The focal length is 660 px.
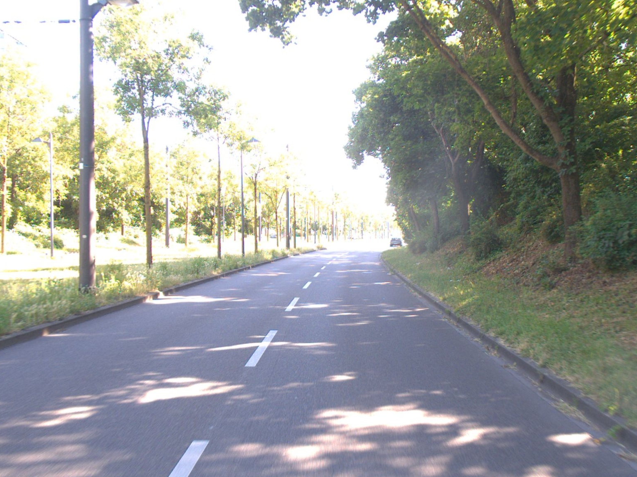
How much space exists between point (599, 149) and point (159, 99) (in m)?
13.5

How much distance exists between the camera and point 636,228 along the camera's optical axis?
10.7 metres

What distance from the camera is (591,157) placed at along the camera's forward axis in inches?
731

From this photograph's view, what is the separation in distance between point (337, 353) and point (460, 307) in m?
4.77

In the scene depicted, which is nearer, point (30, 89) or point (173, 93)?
point (173, 93)

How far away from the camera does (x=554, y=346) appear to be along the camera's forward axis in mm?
7898

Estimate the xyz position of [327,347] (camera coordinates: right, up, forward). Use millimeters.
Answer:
(133, -1469, 9390)

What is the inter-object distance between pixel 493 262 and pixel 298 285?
6222 millimetres

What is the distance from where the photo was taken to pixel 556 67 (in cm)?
1158

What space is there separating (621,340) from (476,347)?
2193mm

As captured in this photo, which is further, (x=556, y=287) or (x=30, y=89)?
(x=30, y=89)

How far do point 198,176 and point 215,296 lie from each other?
46.3m

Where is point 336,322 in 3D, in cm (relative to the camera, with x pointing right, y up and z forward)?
(33, -148, 1226)

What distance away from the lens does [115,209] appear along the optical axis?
7040 centimetres

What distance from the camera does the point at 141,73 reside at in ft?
59.4

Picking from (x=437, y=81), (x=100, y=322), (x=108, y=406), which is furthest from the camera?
(x=437, y=81)

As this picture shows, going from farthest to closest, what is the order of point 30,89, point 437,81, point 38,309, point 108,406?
1. point 30,89
2. point 437,81
3. point 38,309
4. point 108,406

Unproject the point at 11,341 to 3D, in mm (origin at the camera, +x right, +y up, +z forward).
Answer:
(-4065, -1298, 9015)

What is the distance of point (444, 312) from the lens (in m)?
13.9

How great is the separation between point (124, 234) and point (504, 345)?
72.6m

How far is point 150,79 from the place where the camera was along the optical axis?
20.4m

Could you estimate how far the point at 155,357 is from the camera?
27.9ft

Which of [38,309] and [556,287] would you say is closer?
[38,309]
